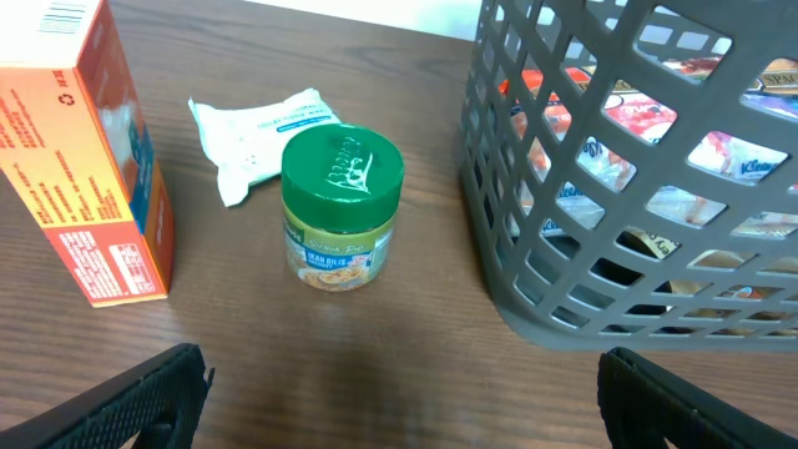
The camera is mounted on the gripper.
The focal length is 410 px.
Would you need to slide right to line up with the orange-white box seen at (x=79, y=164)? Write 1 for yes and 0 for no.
0

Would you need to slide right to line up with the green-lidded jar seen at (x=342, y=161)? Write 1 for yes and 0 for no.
0

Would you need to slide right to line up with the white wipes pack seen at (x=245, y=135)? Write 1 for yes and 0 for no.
0

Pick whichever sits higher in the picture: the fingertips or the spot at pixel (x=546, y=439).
the fingertips

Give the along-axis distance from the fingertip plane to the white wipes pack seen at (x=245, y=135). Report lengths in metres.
0.216

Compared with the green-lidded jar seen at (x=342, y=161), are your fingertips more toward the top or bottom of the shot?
bottom

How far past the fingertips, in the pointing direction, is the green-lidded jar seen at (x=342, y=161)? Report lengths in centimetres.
13.8

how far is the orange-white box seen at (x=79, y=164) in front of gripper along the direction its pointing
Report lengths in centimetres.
8.3

